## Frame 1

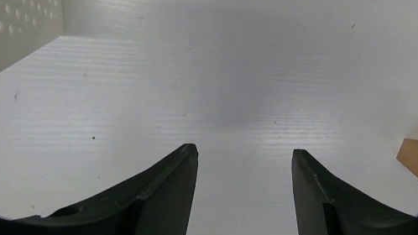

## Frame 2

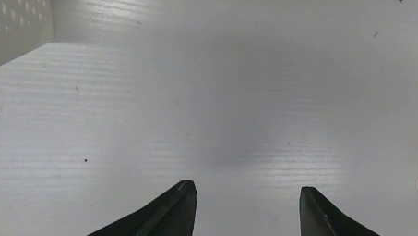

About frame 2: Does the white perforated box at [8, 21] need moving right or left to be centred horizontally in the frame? right
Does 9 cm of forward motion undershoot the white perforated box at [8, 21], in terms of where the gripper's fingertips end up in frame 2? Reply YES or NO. NO
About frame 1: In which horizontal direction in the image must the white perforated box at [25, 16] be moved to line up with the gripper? right
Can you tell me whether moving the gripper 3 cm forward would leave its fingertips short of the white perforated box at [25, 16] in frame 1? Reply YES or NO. YES
